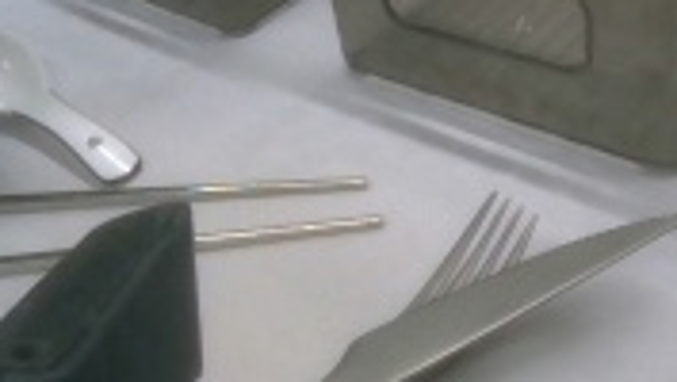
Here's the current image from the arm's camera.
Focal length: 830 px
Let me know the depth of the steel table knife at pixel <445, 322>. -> ~8.6 inches.
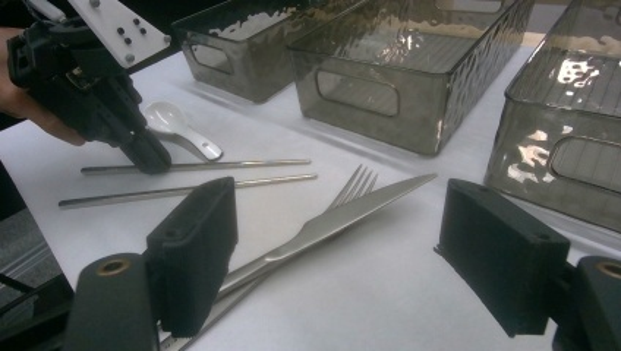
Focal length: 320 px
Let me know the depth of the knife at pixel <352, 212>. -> ~8.5 inches.
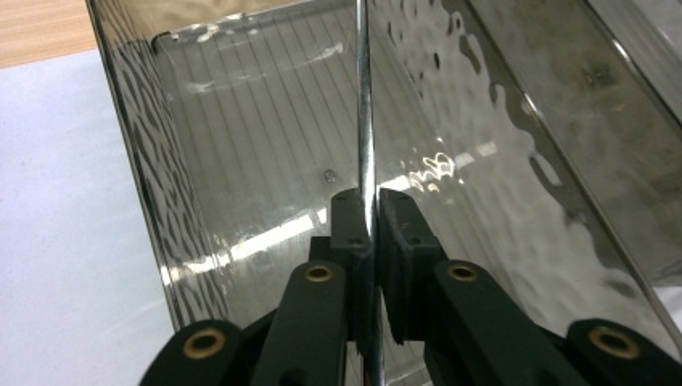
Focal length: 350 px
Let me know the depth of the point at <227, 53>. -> ~8.7 inches.
